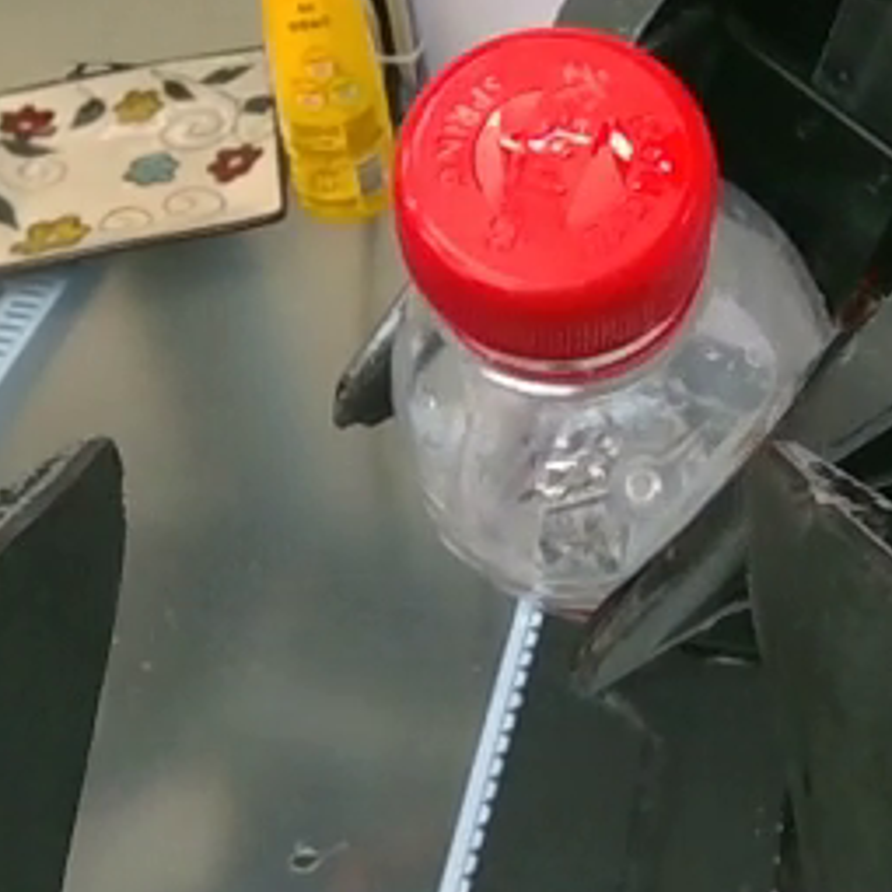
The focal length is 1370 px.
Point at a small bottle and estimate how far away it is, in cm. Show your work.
Position in the image: (334, 110)
Edge pixels: (272, 55), (371, 35)
Apparent size = sqrt((371 - 272)^2 + (55 - 35)^2) = 101 px
Real size ≈ 5.9 cm
Distance = focal length * real size / apparent size = 1370 * 5.9 / 101 = 80.0 cm
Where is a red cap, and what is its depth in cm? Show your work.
Position in the image: (557, 155)
Edge pixels: (557, 29), (557, 362)
Apparent size = 362 - 29 = 333 px
Real size ≈ 3.3 cm
Distance = focal length * real size / apparent size = 1370 * 3.3 / 333 = 13.6 cm
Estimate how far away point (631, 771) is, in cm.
57.3
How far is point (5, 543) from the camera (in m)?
0.110
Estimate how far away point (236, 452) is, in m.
0.741
